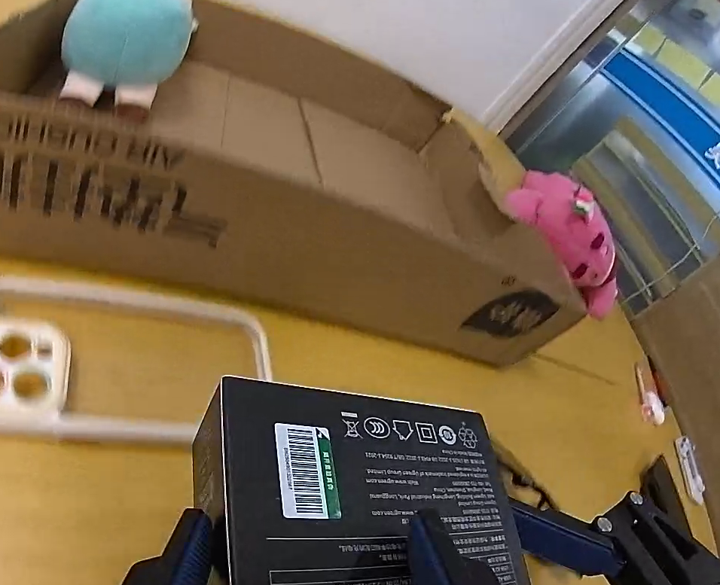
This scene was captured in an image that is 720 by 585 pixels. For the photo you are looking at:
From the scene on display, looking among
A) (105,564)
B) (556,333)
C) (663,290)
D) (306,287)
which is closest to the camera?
(105,564)

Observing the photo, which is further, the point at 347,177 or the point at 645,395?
the point at 645,395

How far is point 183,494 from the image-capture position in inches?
6.42

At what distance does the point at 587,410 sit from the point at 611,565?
308mm

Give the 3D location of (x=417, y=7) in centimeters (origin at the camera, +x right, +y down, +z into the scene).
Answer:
(13.8, -62.6, 86.2)

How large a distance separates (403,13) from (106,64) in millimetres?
803

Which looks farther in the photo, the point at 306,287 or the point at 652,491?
the point at 652,491

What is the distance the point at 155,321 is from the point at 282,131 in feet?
0.868

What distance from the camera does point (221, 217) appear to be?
20.4cm

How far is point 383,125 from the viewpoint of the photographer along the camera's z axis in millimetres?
547

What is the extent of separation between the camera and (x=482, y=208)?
1.506 feet

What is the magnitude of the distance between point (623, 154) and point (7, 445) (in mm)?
1148

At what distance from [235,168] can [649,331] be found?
87.3 centimetres

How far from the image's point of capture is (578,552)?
0.532 ft

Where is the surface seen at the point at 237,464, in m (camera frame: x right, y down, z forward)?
(-0.030, 0.042, 0.104)

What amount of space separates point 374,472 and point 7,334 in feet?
0.517

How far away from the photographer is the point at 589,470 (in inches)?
14.46

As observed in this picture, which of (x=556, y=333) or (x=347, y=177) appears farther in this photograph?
(x=347, y=177)

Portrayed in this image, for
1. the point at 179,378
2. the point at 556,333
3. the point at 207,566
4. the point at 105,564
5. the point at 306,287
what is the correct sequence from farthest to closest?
the point at 556,333 → the point at 306,287 → the point at 179,378 → the point at 105,564 → the point at 207,566

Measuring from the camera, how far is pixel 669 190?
806mm

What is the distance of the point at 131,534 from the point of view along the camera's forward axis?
0.140m

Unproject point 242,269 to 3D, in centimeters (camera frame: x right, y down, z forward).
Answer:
(-5.9, -1.3, 23.1)

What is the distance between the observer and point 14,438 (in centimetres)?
13.5
